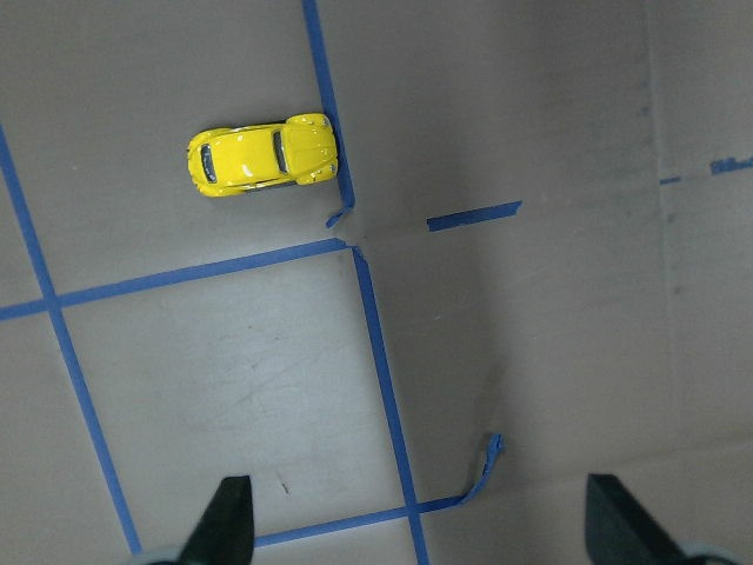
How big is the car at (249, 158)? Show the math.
Physical size ≈ 10.7 cm
Endpoints: (188, 168), (336, 144)
Apparent size = √((336 − 188)² + (168 − 144)²) = 150 px
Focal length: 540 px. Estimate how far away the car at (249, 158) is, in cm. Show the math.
Depth = focal length × physical size ÷ apparent size = 540 × 10.7 ÷ 150 = 38.5 cm
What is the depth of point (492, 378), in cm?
45.7
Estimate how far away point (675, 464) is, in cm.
48.0
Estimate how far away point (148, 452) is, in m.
0.459
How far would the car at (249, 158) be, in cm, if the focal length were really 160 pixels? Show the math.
Depth = focal length × physical size ÷ apparent size = 160 × 10.7 ÷ 150 = 11.4 cm
